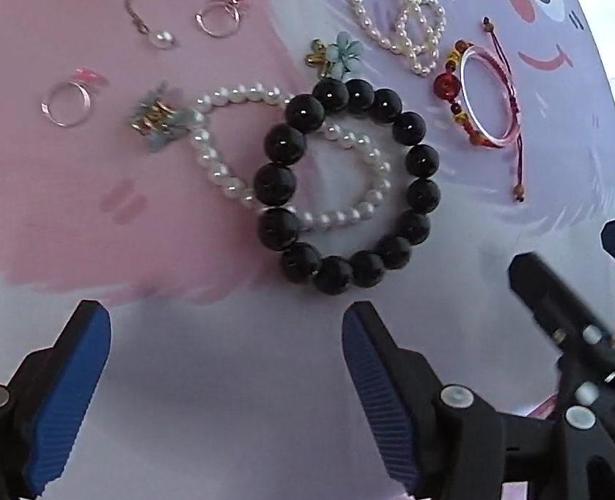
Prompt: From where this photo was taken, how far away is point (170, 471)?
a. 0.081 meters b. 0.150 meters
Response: b. 0.150 meters

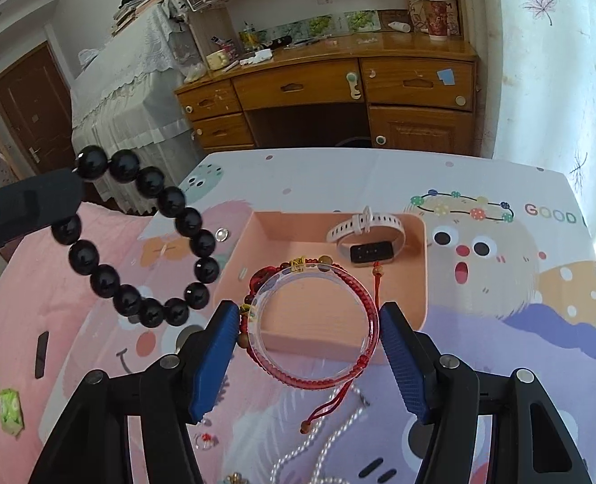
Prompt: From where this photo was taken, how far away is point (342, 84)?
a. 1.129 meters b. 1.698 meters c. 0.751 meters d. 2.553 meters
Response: c. 0.751 meters

